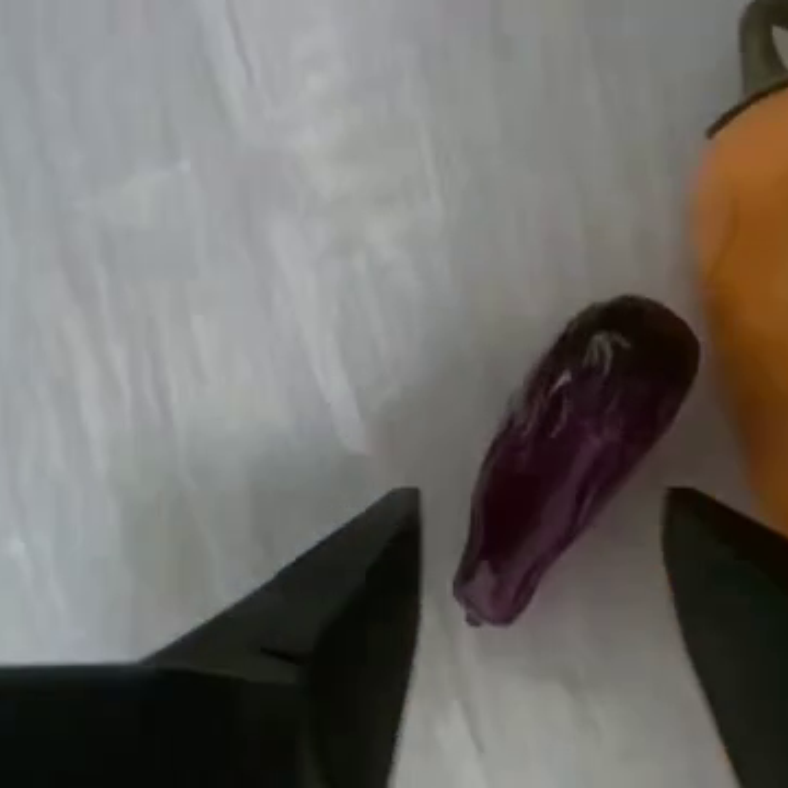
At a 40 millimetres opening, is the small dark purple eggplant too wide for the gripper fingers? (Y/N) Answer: N
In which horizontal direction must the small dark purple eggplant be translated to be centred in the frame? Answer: Left
